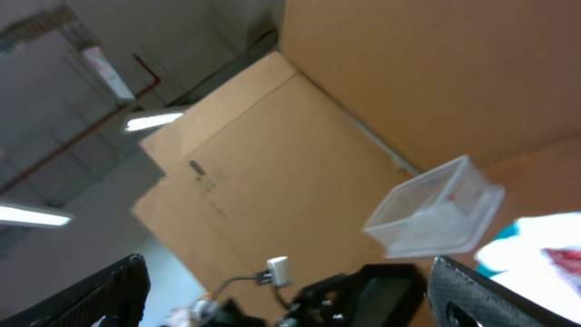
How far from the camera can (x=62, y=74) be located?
218.5 cm

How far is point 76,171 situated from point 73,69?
3.843 ft

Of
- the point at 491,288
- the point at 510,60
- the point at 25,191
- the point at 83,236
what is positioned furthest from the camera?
the point at 83,236

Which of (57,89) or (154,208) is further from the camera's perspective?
(57,89)

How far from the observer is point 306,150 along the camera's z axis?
3.349ft

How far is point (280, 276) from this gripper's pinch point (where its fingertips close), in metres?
0.37

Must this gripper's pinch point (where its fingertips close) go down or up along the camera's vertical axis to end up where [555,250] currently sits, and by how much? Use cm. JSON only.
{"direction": "down", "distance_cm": 7.8}

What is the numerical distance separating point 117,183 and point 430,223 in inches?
135.24

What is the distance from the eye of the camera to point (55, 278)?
117.95 inches

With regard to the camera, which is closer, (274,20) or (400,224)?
(400,224)

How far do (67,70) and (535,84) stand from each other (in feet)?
8.97

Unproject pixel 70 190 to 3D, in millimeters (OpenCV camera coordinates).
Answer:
(-2270, 291, 3044)

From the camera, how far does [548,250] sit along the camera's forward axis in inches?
15.07

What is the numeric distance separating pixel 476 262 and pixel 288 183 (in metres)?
0.59

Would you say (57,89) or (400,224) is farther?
(57,89)

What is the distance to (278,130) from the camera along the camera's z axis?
1022mm

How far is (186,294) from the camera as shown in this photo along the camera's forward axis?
3.02 meters

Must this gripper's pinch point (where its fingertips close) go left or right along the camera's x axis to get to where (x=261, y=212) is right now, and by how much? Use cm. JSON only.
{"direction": "left", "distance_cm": 8.4}

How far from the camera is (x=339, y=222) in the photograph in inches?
38.78

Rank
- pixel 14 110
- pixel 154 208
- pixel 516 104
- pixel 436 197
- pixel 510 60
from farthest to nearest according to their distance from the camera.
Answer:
pixel 14 110
pixel 154 208
pixel 436 197
pixel 516 104
pixel 510 60

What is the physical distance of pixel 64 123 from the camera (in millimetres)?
2487

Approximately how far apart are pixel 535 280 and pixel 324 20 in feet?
2.37

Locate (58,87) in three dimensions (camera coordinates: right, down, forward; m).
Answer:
(-1.759, -0.573, 2.235)

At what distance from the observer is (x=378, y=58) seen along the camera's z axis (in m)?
0.77

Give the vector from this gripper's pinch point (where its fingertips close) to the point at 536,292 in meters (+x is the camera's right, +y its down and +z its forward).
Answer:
(0.299, 0.121, 0.256)

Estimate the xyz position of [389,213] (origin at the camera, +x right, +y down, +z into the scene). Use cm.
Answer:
(29.8, 15.0, 85.9)

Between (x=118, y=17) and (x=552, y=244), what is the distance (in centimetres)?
264.2
